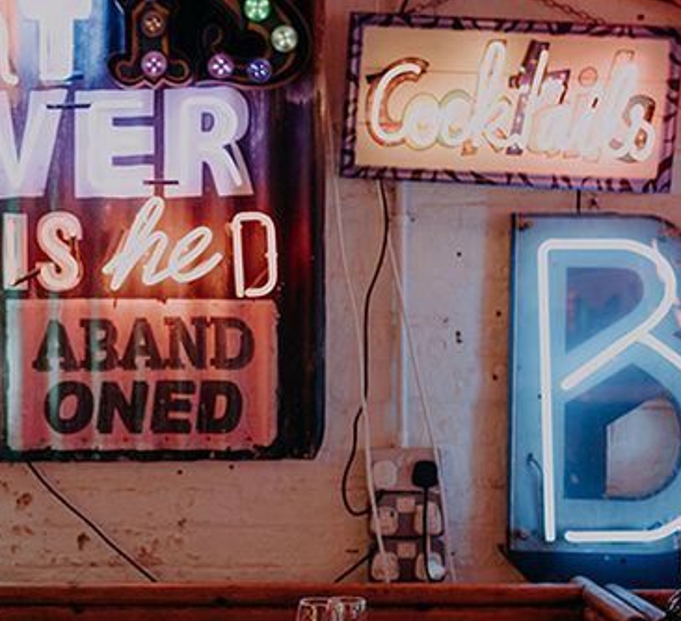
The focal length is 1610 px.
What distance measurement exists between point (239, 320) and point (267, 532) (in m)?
0.63

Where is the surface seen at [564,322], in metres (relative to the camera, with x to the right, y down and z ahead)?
(0.65, 0.03, 4.68)

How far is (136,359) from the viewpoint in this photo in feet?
15.4

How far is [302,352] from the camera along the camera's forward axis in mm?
4677

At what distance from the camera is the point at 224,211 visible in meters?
4.67

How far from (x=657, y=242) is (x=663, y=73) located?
0.49 metres

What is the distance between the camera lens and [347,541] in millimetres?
4742

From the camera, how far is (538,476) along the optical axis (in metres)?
4.67

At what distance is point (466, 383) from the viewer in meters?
4.75

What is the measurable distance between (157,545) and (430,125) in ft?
4.82

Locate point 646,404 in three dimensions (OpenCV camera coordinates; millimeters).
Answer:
(886, 272, 4685)

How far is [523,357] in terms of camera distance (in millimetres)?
4685

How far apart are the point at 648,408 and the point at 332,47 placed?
4.58 feet

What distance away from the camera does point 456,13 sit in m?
4.72

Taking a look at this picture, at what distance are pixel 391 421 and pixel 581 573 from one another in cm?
70

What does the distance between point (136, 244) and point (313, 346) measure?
1.94 feet

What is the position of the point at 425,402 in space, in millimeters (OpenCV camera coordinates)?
(248, 270, 4747)

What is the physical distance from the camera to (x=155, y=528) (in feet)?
15.6
